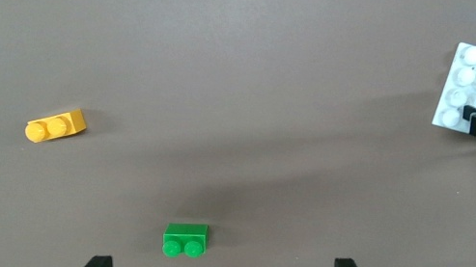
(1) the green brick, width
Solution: About 64 mm across.
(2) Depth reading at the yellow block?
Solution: The camera is 516 mm from the yellow block.
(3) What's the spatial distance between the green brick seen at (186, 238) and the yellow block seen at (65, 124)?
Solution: Close to 238 mm.
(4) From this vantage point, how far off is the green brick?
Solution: Approximately 556 mm.
